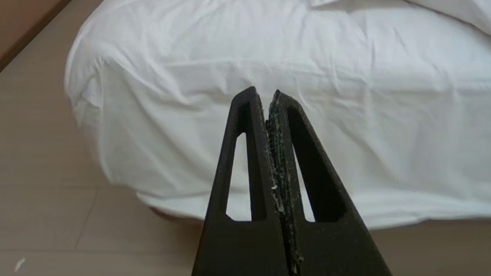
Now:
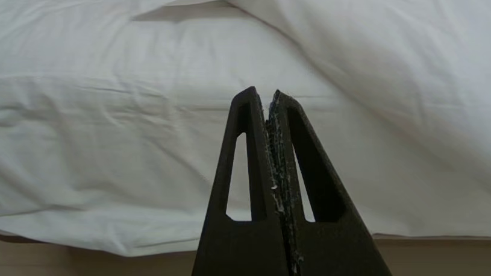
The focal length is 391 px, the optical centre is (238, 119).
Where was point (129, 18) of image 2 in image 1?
[308, 8]
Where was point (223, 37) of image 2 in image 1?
[405, 26]
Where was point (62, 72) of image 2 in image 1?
[262, 57]
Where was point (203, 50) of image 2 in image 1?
[391, 38]
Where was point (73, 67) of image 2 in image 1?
[272, 53]
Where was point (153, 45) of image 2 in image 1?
[341, 33]
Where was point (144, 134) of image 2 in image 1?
[332, 117]
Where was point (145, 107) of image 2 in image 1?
[341, 91]
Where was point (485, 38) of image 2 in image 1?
out of view
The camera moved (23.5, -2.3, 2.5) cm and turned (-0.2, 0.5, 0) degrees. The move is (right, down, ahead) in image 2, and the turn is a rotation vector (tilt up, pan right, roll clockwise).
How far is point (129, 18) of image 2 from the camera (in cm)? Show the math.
In image 1: (308, 8)
Lens distortion: small
With the camera's turn undone = (308, 8) rotated by (0.2, -0.5, 0) degrees = (305, 7)
Disparity in x = 305 − 129 = 176 px
Pixels from centre = 305 − 238 = 67 px
Depth = (focal length × move right − pixels from centre × move ahead) ÷ disparity = (391 × 23.5 − 67 × 2.5) ÷ 176 = (9188.5 − 167.5) ÷ 176 = 9021 ÷ 176 = 51.3 cm
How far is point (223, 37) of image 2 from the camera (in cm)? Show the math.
In image 1: (405, 26)
Lens distortion: small
With the camera's turn undone = (405, 26) rotated by (0.2, -0.5, 0) degrees = (401, 25)
Disparity in x = 401 − 223 = 178 px
Pixels from centre = 401 − 238 = 163 px
Depth = (focal length × move right − pixels from centre × move ahead) ÷ disparity = (391 × 23.5 − 163 × 2.5) ÷ 178 = (9188.5 − 407.5) ÷ 178 = 8781 ÷ 178 = 49.3 cm
